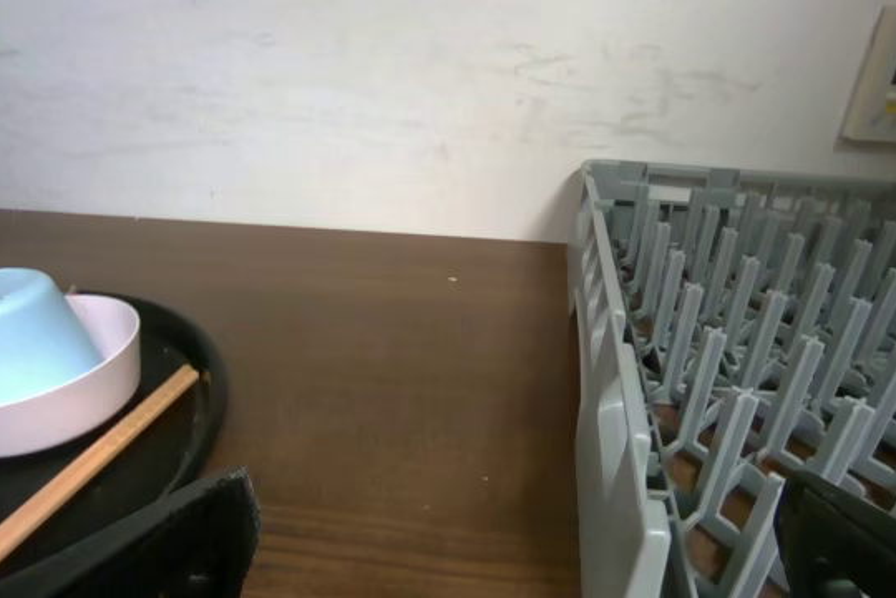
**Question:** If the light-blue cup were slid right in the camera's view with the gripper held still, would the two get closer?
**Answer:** yes

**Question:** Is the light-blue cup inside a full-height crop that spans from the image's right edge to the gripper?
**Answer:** no

